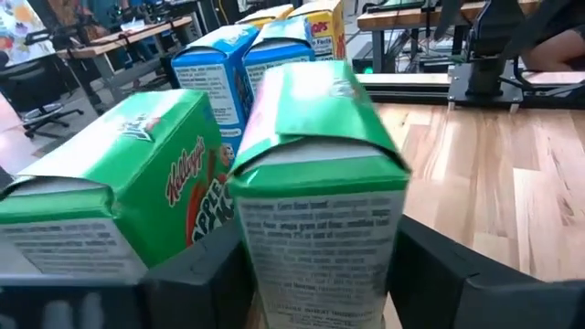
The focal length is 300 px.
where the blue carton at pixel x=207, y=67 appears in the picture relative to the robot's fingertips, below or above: above
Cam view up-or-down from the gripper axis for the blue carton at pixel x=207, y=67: up
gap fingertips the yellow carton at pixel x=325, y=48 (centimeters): 20.7
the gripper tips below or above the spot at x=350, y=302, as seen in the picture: above
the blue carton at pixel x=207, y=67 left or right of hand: left
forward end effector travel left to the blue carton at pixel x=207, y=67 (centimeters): 9.5
